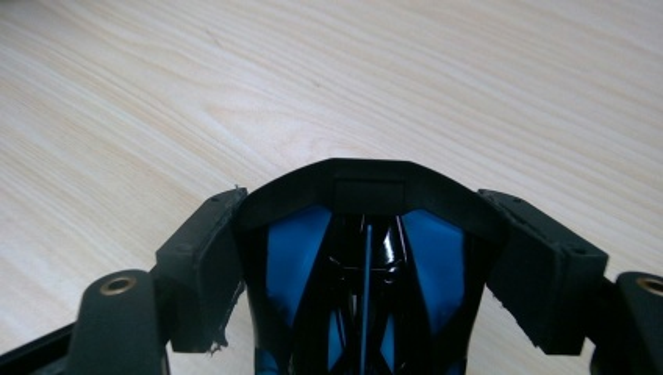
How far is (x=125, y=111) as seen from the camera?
0.737 ft

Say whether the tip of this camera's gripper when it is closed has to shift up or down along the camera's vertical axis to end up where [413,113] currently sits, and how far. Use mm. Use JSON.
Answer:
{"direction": "up", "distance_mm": 57}

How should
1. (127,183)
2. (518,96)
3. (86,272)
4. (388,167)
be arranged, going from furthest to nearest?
(518,96) > (127,183) > (86,272) > (388,167)

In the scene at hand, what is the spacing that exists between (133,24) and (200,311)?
11.07 inches

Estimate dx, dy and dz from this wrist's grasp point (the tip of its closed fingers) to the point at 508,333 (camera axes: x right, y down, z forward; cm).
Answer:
(8.2, 6.9, 6.1)

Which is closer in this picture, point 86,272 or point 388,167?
point 388,167

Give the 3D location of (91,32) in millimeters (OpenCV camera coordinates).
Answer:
(-182, -118, 257)

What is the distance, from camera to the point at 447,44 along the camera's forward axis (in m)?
0.266

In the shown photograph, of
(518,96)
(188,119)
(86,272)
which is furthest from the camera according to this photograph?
(518,96)

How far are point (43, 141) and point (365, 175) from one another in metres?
0.234

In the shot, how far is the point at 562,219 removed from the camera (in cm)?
20.2

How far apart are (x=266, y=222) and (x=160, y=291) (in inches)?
0.97

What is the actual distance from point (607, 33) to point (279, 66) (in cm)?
27.1

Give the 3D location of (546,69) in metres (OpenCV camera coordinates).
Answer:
(0.165, -0.090, 0.258)

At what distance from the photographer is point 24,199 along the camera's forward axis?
19.4 cm

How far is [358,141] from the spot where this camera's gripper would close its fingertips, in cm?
11.6

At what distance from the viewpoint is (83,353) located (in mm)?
45

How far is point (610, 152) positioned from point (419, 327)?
9.11 inches

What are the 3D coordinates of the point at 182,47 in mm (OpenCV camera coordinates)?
(-111, -105, 253)

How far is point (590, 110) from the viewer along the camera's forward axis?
0.241 metres

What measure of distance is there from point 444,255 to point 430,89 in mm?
195

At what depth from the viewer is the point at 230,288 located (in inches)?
2.99

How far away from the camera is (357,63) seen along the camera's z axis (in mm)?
253

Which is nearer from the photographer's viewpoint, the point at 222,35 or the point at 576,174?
the point at 576,174

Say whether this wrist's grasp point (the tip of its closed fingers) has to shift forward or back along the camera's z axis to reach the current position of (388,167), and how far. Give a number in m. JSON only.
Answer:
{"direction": "back", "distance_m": 0.036}

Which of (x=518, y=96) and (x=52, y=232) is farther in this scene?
(x=518, y=96)

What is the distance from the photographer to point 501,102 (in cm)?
24.1
